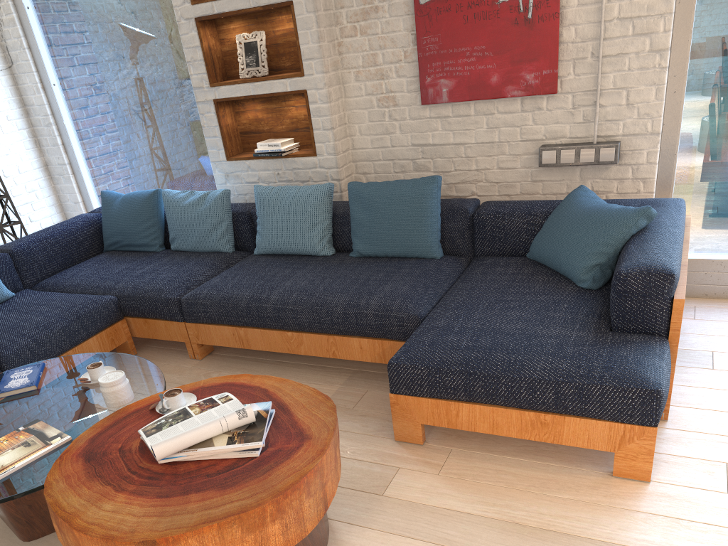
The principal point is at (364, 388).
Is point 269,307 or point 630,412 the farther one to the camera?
point 269,307

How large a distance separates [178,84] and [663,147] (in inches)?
123

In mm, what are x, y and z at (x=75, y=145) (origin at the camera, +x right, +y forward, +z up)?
(-2276, 4880, 1915)

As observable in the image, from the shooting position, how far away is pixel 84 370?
8.77ft

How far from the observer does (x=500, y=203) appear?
129 inches

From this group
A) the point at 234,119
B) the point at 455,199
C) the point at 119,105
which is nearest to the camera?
the point at 455,199

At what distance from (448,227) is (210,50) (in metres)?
1.89

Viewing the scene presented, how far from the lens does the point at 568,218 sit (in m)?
2.88

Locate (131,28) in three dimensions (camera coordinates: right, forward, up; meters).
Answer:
(-1.57, 4.18, 2.43)

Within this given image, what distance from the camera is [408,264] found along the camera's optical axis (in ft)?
10.7

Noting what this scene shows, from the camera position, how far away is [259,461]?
187 centimetres

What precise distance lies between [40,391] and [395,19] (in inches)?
104

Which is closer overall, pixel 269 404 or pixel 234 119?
pixel 269 404

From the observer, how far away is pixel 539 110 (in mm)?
3291

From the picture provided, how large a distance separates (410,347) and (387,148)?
5.88 feet

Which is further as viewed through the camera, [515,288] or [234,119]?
[234,119]

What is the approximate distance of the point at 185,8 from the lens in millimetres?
3658

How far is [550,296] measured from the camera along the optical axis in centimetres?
269

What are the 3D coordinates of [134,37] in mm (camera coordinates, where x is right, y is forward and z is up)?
(-1556, 4206, 2383)

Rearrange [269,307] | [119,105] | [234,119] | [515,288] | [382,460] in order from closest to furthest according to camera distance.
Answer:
1. [382,460]
2. [515,288]
3. [269,307]
4. [234,119]
5. [119,105]

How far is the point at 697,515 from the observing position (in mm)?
2057

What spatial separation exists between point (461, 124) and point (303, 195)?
0.98 metres

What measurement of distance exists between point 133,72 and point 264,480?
3809 millimetres
